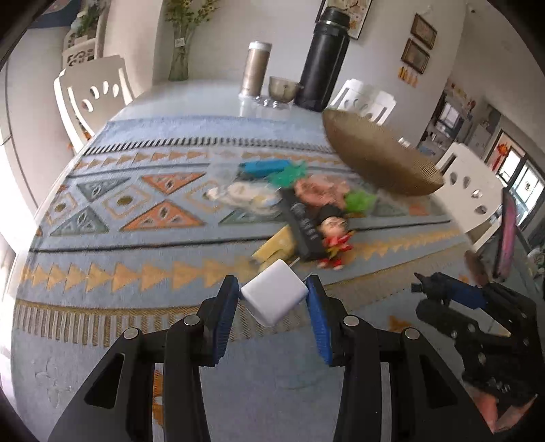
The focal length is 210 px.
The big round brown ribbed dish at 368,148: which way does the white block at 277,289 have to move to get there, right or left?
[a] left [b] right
[b]

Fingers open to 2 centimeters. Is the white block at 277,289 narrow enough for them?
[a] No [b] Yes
[a]

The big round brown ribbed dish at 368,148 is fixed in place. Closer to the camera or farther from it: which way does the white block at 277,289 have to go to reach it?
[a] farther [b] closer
[a]

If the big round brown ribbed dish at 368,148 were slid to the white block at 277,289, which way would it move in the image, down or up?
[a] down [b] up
[a]

